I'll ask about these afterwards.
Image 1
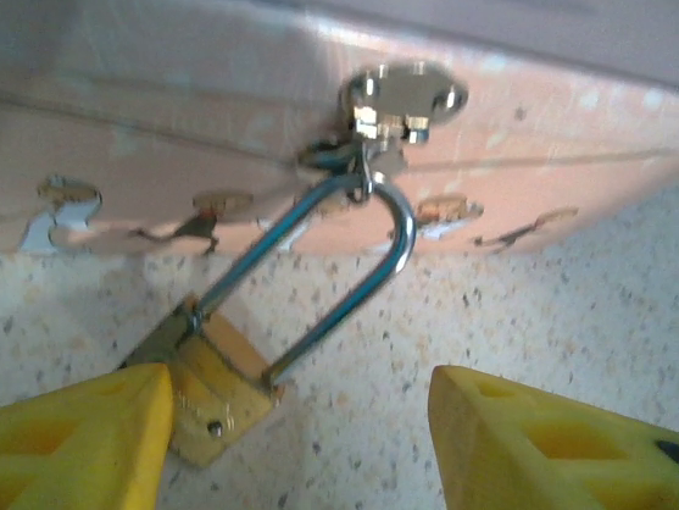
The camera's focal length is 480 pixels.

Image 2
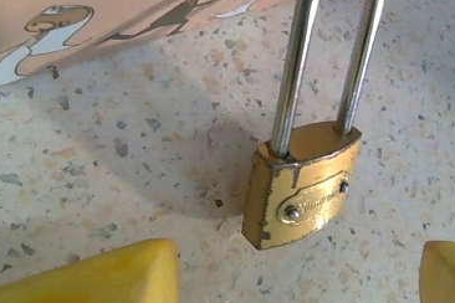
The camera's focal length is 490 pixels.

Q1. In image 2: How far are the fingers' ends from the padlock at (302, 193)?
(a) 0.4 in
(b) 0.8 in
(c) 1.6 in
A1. b

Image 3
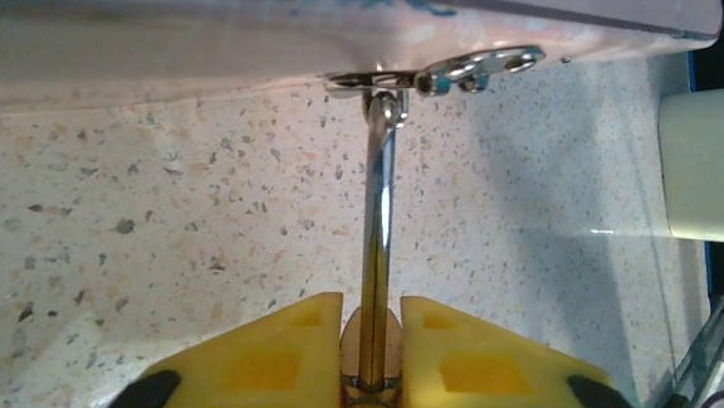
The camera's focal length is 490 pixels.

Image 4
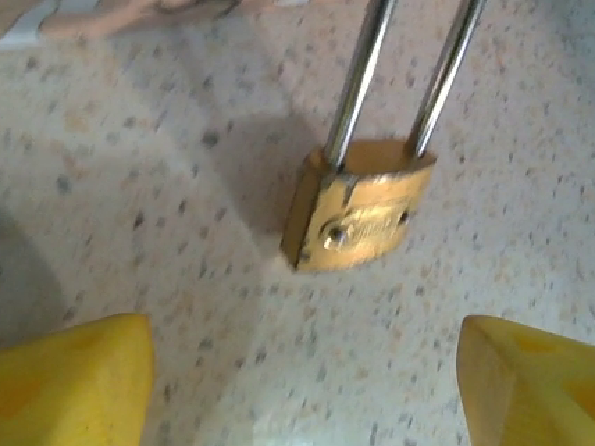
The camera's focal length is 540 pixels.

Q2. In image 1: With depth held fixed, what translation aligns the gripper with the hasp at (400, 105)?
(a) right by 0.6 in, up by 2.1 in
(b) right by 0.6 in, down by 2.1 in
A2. a

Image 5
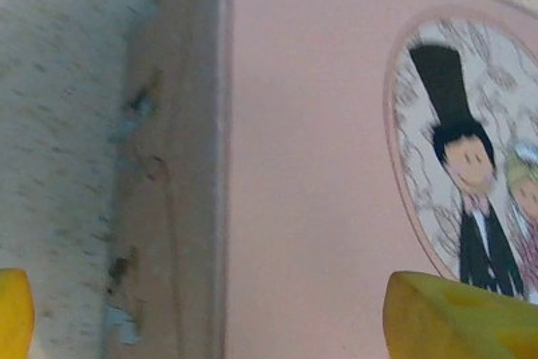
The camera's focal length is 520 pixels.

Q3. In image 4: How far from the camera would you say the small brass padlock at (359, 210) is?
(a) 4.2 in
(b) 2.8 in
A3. a

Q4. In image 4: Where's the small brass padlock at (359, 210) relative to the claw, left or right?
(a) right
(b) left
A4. a

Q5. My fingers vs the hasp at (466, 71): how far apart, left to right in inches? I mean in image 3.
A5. Right by 0.5 in.

